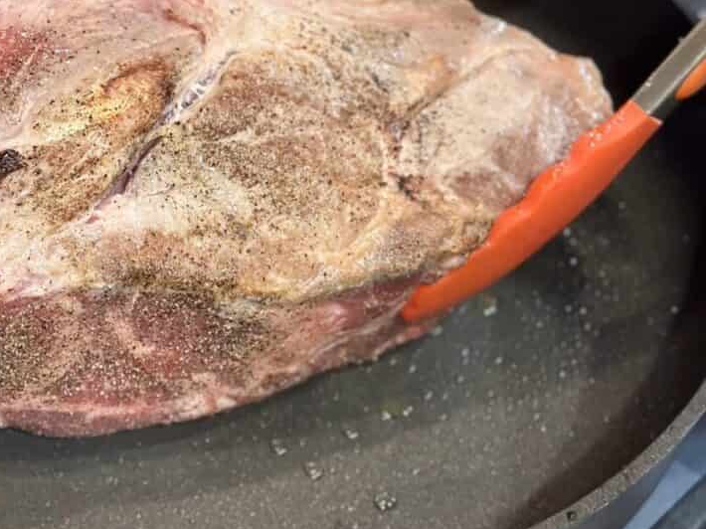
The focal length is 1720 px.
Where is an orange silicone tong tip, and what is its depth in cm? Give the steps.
Pixel: (540, 210)
Edges: (410, 322), (650, 114)
Size in the image = √((650 − 410)² + (322 − 114)²) = 318 px
Actual size ≈ 8.8 cm
Depth = focal length × actual size / size in the image = 1720 × 8.8 / 318 = 47.6 cm
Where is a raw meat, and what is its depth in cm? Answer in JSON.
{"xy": [164, 179], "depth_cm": 45.2}
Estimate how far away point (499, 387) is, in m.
0.504
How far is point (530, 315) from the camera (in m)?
0.520
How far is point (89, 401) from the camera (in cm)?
46.7
